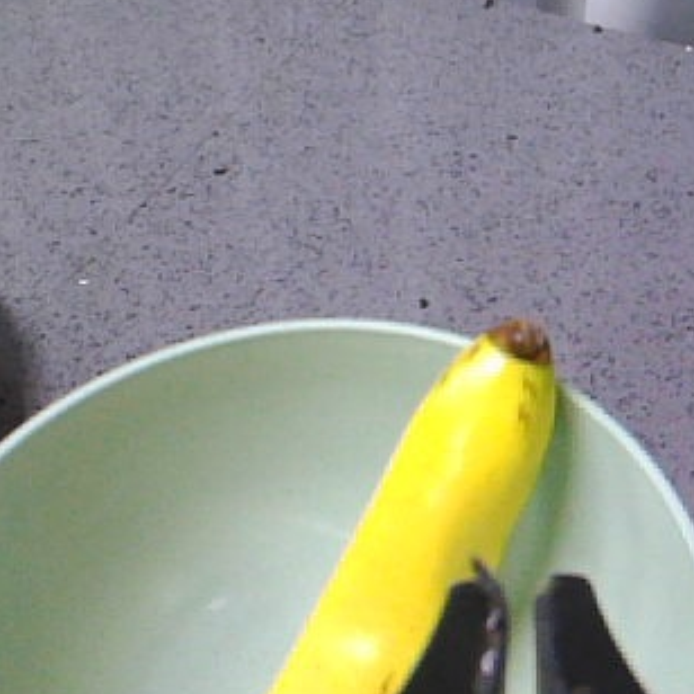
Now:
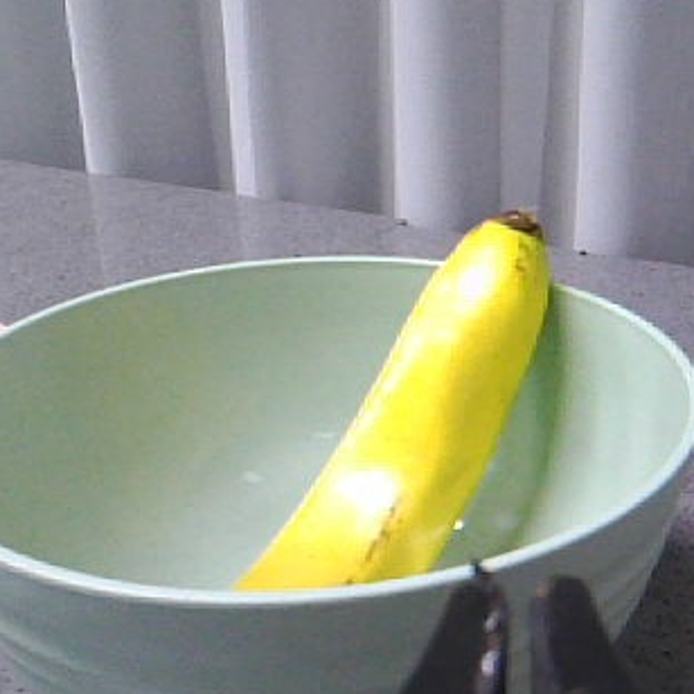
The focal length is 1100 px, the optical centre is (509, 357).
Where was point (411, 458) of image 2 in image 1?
[402, 631]
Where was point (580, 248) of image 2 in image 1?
[593, 21]
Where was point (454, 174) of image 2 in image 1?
out of view
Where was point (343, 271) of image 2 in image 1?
[316, 336]
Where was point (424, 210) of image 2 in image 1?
out of view
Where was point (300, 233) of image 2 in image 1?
out of view
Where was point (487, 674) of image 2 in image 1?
on the gripper
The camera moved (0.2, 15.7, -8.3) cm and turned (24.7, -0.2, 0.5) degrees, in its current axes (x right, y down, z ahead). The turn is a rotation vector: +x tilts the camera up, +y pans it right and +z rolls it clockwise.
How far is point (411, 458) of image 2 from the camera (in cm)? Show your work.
Match in image 1: (402, 631)
Lens distortion: small
Without the rotation = (402, 631) rotated by (-24.7, 0.2, -0.5) degrees = (386, 1239)
Shift in y = 1239 - 458 = 781 px
Pixels from centre = 1239 - 357 = 882 px
Depth = (focal length × move down - pixels from centre × move ahead) / shift = (1100 × 15.7 - 882 × (-8.3)) / 781 = (17270 - (-7320.6)) / 781 = 24590.6 / 781 = 31.5 cm
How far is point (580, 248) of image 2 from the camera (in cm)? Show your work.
Match in image 1: (593, 21)
Lens distortion: small
Without the rotation = (593, 21) rotated by (-24.7, 0.2, -0.5) degrees = (593, 505)
Shift in y = 505 - 248 = 257 px
Pixels from centre = 505 - 357 = 148 px
Depth = (focal length × move down - pixels from centre × move ahead) / shift = (1100 × 15.7 - 148 × (-8.3)) / 257 = (17270 - (-1228.4)) / 257 = 18498.4 / 257 = 72.0 cm
